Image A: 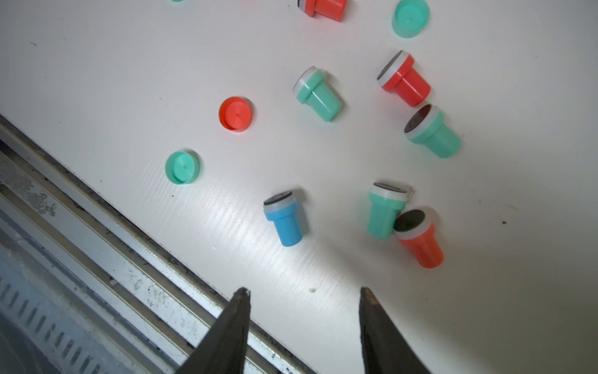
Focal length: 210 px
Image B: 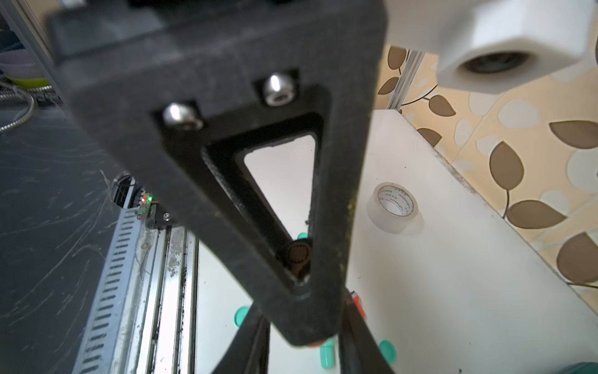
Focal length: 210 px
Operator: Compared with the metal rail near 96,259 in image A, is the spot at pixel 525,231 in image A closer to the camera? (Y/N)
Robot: Y
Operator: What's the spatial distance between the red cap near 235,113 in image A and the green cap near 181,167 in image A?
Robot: distance from the red cap near 235,113 in image A to the green cap near 181,167 in image A is roughly 6.6 cm
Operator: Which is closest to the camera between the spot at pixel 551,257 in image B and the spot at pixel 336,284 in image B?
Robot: Of the spot at pixel 551,257 in image B and the spot at pixel 336,284 in image B, the lower depth value goes to the spot at pixel 336,284 in image B.
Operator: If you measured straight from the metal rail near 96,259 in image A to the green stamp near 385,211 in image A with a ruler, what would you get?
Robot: Measured point to point, the metal rail near 96,259 in image A and the green stamp near 385,211 in image A are 25.5 cm apart.
